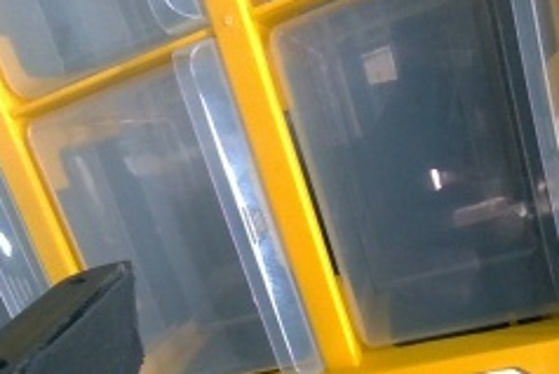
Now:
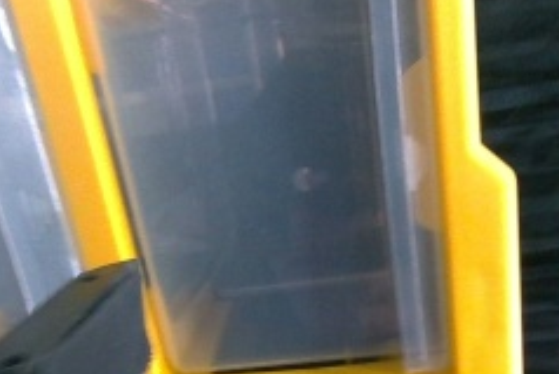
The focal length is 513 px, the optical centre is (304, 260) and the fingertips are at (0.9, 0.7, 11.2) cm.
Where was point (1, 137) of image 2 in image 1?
[226, 167]
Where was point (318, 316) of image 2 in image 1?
[476, 291]
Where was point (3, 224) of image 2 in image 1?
[231, 234]
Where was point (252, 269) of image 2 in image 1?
[406, 261]
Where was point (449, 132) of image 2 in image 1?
out of view
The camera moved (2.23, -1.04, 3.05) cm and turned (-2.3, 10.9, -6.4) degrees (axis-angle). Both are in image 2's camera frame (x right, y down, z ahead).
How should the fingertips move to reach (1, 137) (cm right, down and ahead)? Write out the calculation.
Same point in image 1: (226, 167)
Lens distortion: small
With the camera's turn undone = (226, 167) rotated by (2.3, -10.9, 6.4) degrees = (134, 126)
Parallax in x = 134 - 1 = 133 px
Pixels from centre = 134 - 304 = -170 px
Depth = (focal length * move right - pixels from centre * move ahead) / parallax = (513 * 2.23 - (-170) * 3.05) / 133 = (1143.99 - (-518.5)) / 133 = 1662.49 / 133 = 12.5 cm
Right of the camera = (x - centre x) * depth / focal length = (1 - 304) * 12.5 / 513 = -7.4 cm
Down from the camera = (y - centre y) * depth / focal length = (137 - 260) * 12.5 / 513 = -3.0 cm
Offset = (right, down, depth) - fingertips = (-7.4, -3.0, 12.5) - (0.9, 0.7, 11.2) = (-8.3, -3.7, 1.3) cm
Between the fingers? no
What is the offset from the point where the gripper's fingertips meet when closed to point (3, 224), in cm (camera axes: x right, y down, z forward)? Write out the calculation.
Same point in image 1: (231, 234)
Lens distortion: small
With the camera's turn undone = (231, 234) rotated by (2.3, -10.9, 6.4) degrees = (132, 198)
Parallax in x = 132 - 3 = 129 px
Pixels from centre = 132 - 304 = -172 px
Depth = (focal length * move right - pixels from centre * move ahead) / parallax = (513 * 2.23 - (-172) * 3.05) / 129 = (1143.99 - (-524.6)) / 129 = 1668.59 / 129 = 12.9 cm
Right of the camera = (x - centre x) * depth / focal length = (3 - 304) * 12.9 / 513 = -7.6 cm
Down from the camera = (y - centre y) * depth / focal length = (224 - 260) * 12.9 / 513 = -0.9 cm
Offset = (right, down, depth) - fingertips = (-7.6, -0.9, 12.9) - (0.9, 0.7, 11.2) = (-8.5, -1.6, 1.7) cm
Between the fingers? no
